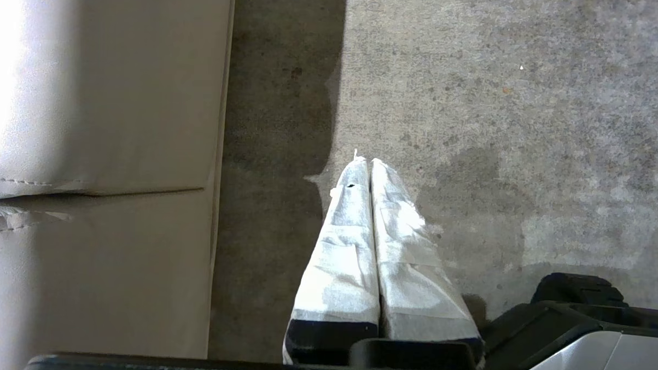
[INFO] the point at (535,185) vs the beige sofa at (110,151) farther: point at (535,185)
